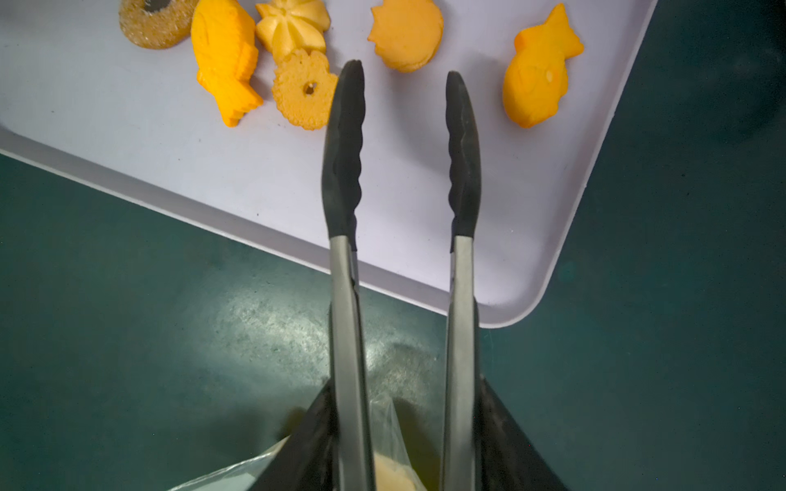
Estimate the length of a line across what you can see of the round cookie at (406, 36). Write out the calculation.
Actual size ≈ 4.3 cm
Opposite edges: (368, 36), (442, 36)
Size in pixels = 442 − 368 = 74 px
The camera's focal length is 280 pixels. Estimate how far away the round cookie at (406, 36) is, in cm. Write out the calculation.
Depth = focal length × actual size / size in pixels = 280 × 4.3 / 74 = 16.3 cm
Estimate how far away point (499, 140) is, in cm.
17.5
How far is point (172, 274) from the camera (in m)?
0.190
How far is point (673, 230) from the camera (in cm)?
18.1
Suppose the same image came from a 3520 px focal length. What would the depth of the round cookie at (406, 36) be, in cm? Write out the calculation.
Depth = focal length × actual size / size in pixels = 3520 × 4.3 / 74 = 204.5 cm
